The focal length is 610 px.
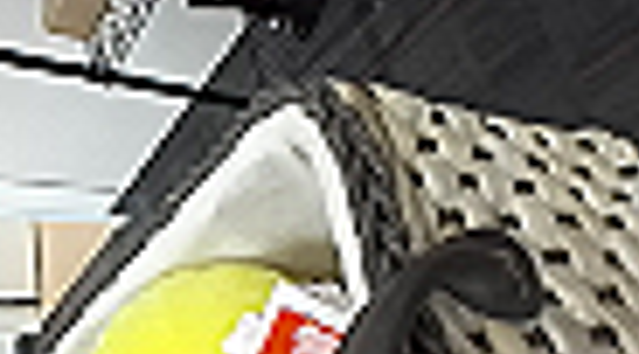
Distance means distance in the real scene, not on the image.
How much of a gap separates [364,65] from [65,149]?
3.248 feet

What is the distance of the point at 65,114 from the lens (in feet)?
5.521

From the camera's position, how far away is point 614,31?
0.979m

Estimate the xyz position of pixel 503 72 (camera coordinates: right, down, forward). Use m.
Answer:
(0.311, -0.177, 1.117)

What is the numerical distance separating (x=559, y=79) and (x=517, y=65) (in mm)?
83

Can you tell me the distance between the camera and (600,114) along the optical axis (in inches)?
38.64

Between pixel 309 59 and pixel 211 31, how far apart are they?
0.268 meters

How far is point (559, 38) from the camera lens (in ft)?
3.426

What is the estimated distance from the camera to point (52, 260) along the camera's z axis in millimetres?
3106

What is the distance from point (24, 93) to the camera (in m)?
1.564

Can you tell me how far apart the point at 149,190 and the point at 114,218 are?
0.306 m

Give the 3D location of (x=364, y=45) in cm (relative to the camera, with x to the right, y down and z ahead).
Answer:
(9.3, -28.7, 138.1)

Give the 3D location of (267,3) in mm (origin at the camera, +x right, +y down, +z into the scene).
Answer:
(-97, -311, 1113)

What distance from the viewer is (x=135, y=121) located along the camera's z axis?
5.908 feet

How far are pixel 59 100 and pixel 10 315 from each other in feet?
6.052

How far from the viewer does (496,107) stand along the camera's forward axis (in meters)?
1.122

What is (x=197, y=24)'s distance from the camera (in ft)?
5.043
